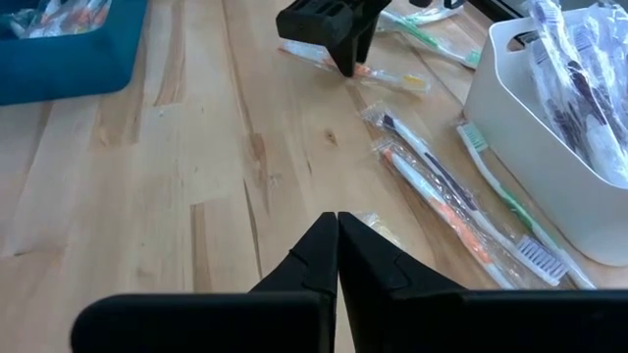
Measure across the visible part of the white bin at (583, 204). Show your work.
True span ≈ 18.2 cm
Edge pixels: (485, 45), (609, 264)
Apparent span = √((609 − 485)² + (264 − 45)²) = 252 px
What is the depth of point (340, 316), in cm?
19.7
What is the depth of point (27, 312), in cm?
19.8
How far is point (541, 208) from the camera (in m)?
0.243
